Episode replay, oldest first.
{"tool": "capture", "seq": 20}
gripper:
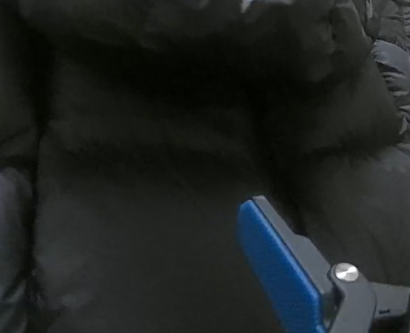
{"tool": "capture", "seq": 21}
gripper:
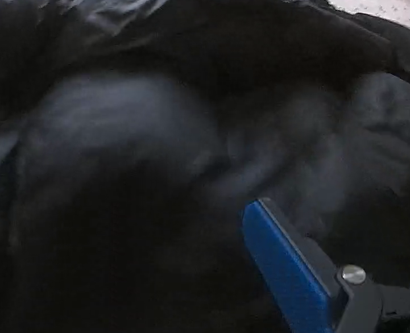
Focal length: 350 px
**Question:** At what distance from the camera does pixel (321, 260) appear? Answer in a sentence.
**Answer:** It's roughly 9.0 cm from the lens.

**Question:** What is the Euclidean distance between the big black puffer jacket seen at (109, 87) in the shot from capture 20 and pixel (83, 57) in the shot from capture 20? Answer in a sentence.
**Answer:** The distance is about 2.3 cm.

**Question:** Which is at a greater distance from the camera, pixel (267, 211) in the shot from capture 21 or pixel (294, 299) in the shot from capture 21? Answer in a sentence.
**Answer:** Pixel (267, 211) in the shot from capture 21 is further away.

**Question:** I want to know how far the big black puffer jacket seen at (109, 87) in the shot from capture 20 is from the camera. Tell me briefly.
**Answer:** Estimated at 19.0 cm.

